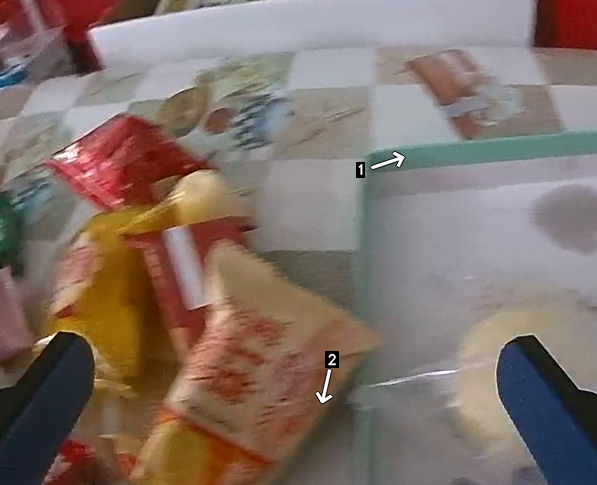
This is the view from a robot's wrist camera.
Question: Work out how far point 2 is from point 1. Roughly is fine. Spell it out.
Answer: one hundred thirty-five millimetres

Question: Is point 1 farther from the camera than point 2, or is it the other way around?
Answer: point 1

